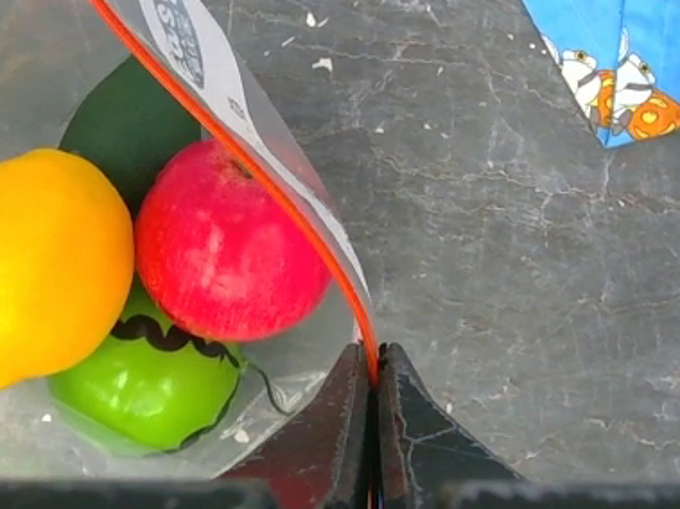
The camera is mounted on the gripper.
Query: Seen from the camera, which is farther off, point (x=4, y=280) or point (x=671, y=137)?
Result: point (x=671, y=137)
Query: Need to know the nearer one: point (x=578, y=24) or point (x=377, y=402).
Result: point (x=377, y=402)
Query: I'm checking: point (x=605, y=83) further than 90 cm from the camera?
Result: no
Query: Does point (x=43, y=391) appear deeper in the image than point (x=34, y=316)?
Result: yes
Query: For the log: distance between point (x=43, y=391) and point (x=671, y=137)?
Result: 36.9 cm
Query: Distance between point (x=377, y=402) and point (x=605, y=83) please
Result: 33.6 cm
